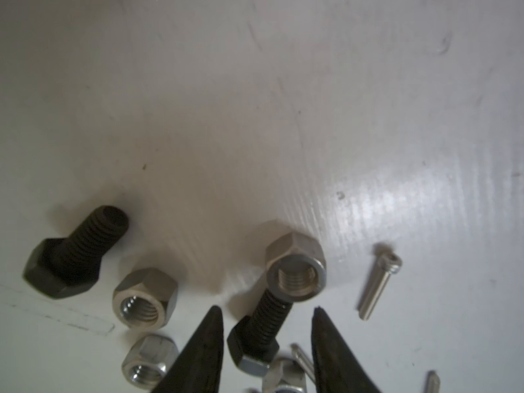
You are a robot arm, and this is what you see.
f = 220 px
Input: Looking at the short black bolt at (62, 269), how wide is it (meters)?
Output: 0.022
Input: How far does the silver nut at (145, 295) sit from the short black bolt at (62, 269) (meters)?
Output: 0.031
